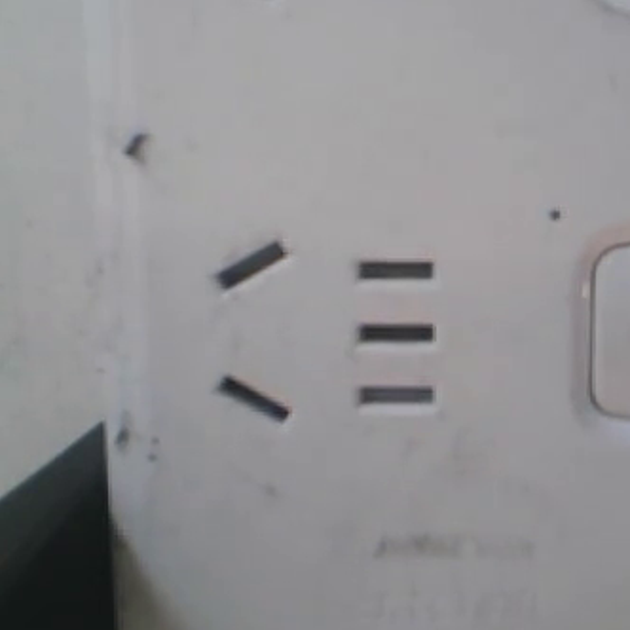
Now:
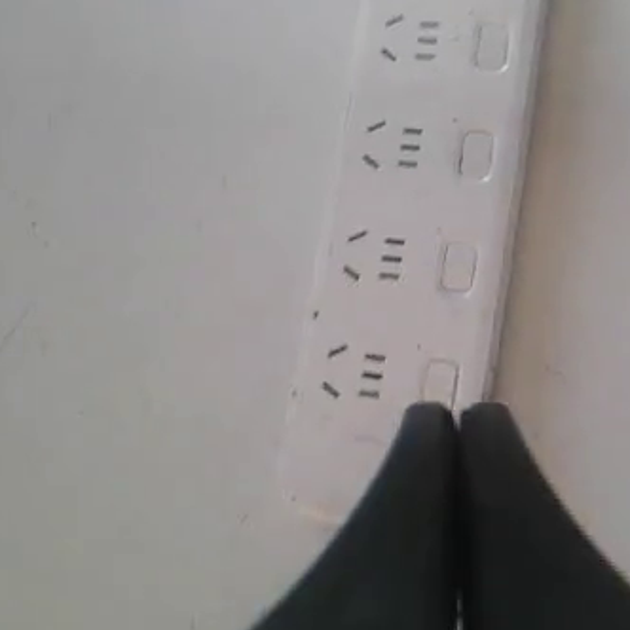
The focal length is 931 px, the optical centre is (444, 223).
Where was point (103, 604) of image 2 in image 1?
out of view
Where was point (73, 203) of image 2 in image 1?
out of view
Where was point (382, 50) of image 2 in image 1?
out of view
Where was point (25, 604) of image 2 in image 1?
out of view
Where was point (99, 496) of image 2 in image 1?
out of view
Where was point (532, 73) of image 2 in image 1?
out of view
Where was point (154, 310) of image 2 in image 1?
out of view
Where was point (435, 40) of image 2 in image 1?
out of view
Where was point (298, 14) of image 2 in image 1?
out of view
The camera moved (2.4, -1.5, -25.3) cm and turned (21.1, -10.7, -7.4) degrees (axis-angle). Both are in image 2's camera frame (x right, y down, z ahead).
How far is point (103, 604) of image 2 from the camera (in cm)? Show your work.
Same point in image 1: out of view, so can't triangulate
Estimated depth ≈ 36.1 cm
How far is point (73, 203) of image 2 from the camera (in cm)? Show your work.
Same point in image 1: out of view, so can't triangulate
Estimated depth ≈ 40.5 cm
